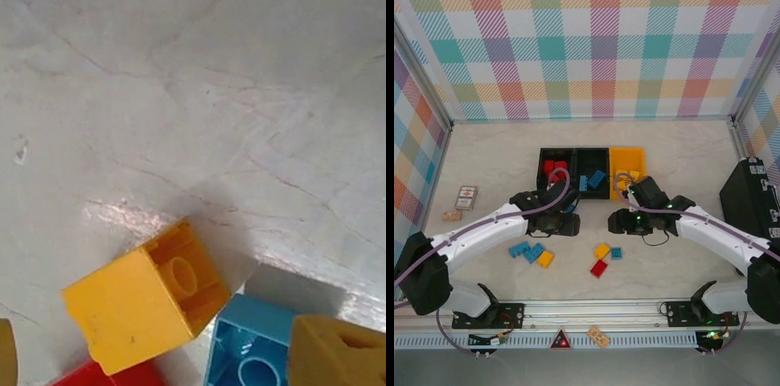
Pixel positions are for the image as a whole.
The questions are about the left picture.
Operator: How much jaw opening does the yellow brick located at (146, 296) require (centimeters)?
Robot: About 3 cm.
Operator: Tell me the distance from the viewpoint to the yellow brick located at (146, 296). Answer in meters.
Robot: Roughly 0.16 m from the viewpoint.
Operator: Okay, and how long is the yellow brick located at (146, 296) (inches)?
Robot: 2 in.
